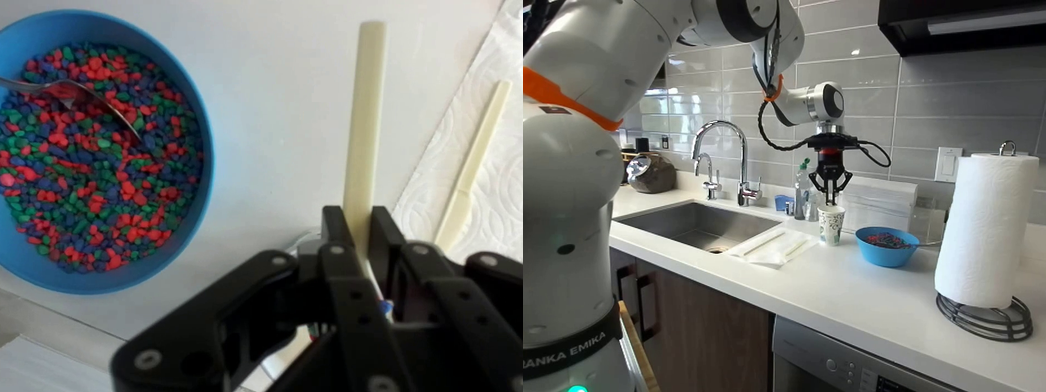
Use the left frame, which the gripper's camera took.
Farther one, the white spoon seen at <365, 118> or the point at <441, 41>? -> The point at <441, 41>
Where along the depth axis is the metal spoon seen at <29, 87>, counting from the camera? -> 0.264 m
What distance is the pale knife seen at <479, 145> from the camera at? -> 0.291 m
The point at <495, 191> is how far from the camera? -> 0.294 m
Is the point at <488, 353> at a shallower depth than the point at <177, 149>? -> Yes
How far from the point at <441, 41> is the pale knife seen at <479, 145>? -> 0.081 m
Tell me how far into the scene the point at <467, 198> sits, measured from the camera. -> 0.297 m
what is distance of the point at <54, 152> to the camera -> 0.290 m
